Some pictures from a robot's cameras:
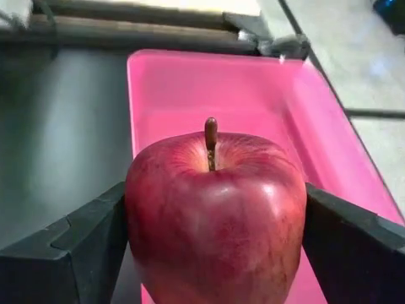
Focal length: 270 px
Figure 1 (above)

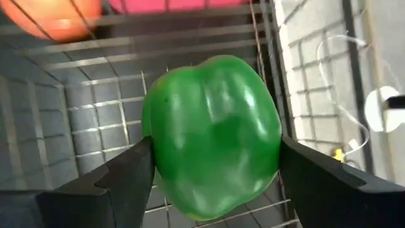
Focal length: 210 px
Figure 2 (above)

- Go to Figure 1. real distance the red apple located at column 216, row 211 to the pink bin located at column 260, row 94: 24.8 centimetres.
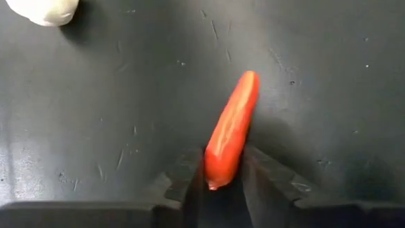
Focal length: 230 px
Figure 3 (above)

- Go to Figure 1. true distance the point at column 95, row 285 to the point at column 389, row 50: 284.1 centimetres.
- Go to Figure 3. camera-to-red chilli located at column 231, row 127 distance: 9.6 centimetres.
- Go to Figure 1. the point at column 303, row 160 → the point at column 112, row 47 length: 24.9 centimetres.
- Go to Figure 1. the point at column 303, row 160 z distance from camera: 28.8 centimetres.
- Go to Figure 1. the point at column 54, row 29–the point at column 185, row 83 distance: 15.9 centimetres.
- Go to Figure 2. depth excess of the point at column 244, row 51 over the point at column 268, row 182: 16.2 centimetres.
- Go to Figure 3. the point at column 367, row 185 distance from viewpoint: 9.4 centimetres.
